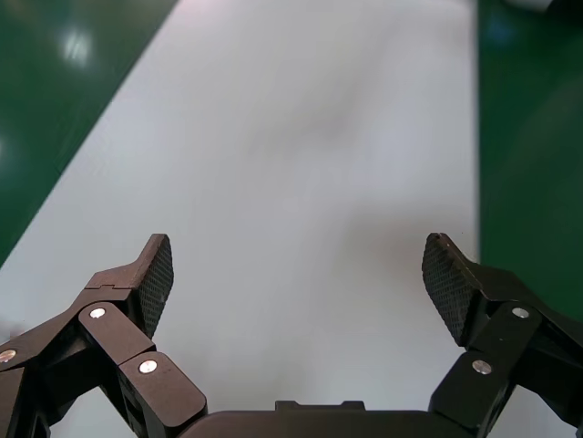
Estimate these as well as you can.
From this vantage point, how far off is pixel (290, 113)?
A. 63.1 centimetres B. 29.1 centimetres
A
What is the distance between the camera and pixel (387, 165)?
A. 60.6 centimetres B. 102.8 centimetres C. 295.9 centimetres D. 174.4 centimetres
A
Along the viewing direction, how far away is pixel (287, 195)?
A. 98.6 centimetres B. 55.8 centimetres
B
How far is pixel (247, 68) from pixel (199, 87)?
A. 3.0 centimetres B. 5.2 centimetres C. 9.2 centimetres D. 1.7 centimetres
C
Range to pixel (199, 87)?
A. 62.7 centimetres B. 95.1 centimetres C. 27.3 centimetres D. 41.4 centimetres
A
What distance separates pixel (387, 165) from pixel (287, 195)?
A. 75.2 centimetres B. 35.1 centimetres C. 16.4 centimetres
C
